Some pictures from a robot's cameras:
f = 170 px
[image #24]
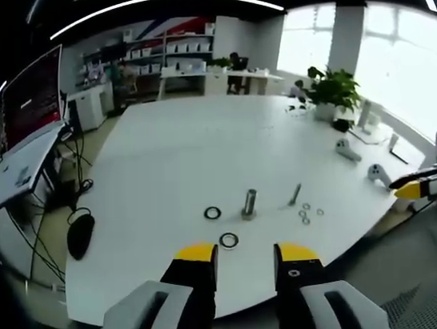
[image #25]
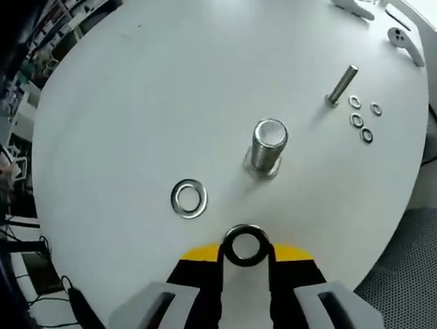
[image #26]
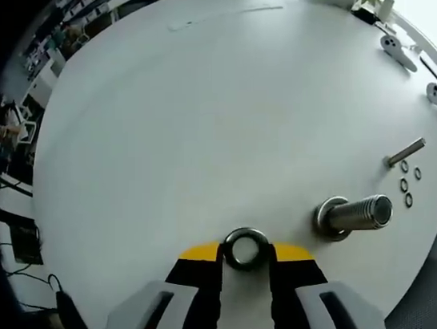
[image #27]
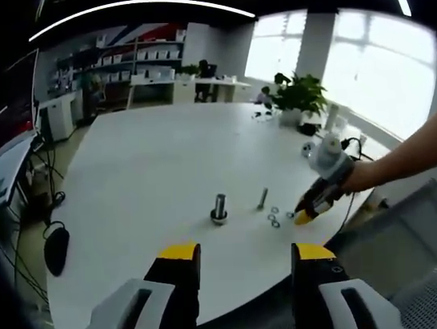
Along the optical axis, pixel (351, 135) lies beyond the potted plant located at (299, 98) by 0.290 m.
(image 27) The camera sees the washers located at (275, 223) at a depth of 0.349 m.
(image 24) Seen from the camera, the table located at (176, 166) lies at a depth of 0.478 m.
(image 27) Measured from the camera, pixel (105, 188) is 0.390 m away.
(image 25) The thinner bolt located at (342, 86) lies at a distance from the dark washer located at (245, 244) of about 0.179 m.
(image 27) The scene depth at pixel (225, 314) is 0.185 m.
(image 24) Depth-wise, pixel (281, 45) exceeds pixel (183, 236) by 3.131 m.
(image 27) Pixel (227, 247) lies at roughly 0.295 m from the camera.
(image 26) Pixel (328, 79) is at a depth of 0.172 m.
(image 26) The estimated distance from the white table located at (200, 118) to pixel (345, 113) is 0.166 m.
